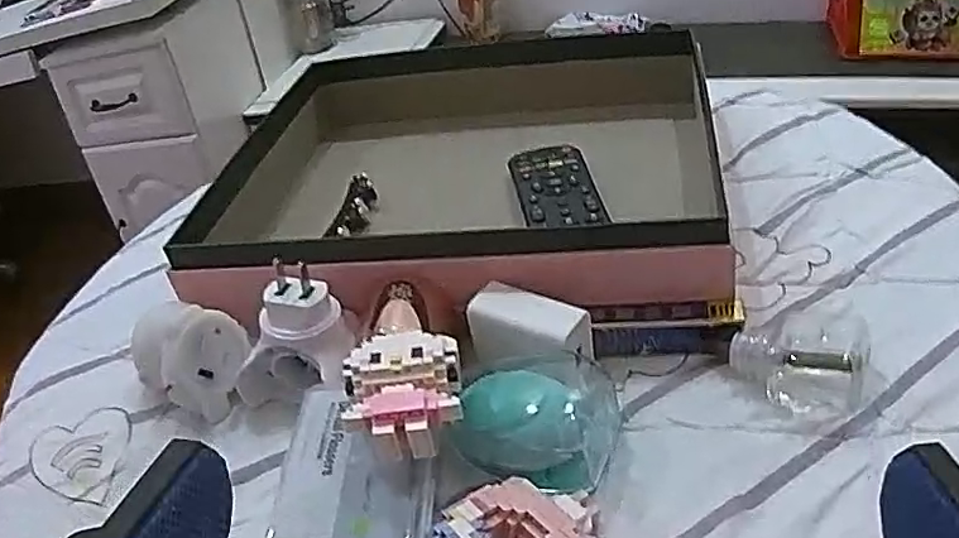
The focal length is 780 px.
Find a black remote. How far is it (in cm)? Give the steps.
Pixel: (559, 182)
Edge pixels: (519, 202), (594, 179)
Size in pixels = √((594 - 519)² + (202 - 179)²) = 78 px
Actual size ≈ 4.6 cm
Depth = focal length · actual size / size in pixels = 780 · 4.6 / 78 = 46.0 cm
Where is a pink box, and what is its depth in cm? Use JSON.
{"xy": [440, 278], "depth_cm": 35.3}
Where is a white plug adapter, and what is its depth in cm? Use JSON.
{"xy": [293, 332], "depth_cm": 32.7}
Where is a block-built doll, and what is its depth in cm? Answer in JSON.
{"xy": [402, 394], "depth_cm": 27.3}
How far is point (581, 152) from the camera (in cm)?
50.0
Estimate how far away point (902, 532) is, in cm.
9.7
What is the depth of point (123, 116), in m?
1.234
